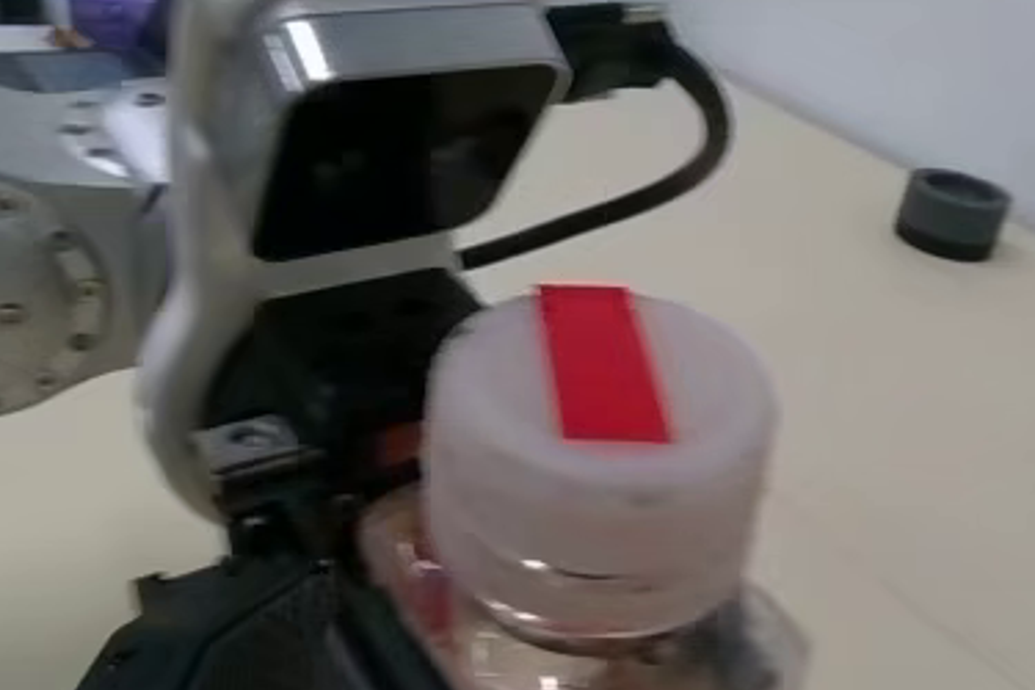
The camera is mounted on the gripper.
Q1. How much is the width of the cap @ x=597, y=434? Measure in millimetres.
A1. about 41 millimetres

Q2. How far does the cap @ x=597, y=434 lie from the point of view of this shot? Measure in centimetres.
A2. about 12.3 centimetres

